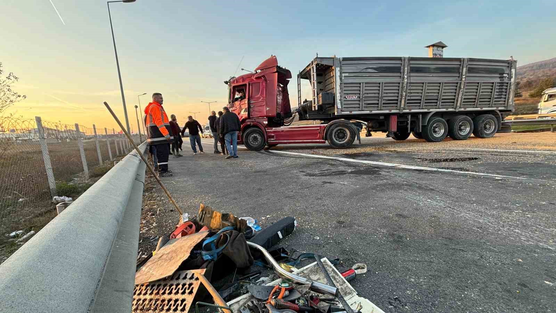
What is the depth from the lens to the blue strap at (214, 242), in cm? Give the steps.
Edges: (230, 226), (204, 260)
Real span across the line of sight ≈ 28.5 cm
Span in the image = sqrt((230 - 204)^2 + (260 - 226)^2) = 43 px
Focal length ≈ 230 px
Distance from the camera = focal length * real span / span in the image = 230 * 28.5 / 43 = 152.4 cm
